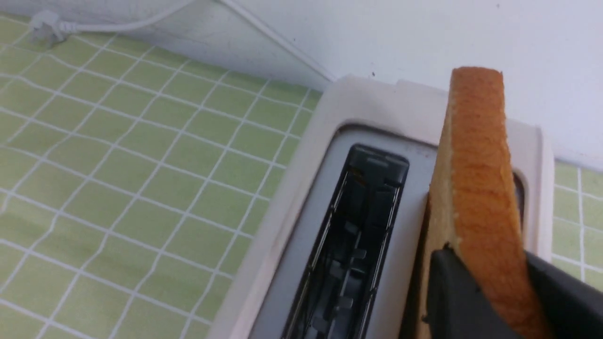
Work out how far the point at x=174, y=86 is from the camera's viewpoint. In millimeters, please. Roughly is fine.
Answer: approximately 487 millimeters
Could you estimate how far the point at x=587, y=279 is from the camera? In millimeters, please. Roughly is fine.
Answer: approximately 358 millimeters
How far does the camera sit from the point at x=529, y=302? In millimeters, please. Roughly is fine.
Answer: approximately 89 millimeters
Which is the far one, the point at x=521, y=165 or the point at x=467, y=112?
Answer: the point at x=521, y=165
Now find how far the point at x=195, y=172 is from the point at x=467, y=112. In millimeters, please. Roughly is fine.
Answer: approximately 310 millimeters
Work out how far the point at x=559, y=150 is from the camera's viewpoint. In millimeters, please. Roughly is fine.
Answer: approximately 443 millimeters
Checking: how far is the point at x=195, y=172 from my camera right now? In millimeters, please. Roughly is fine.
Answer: approximately 413 millimeters
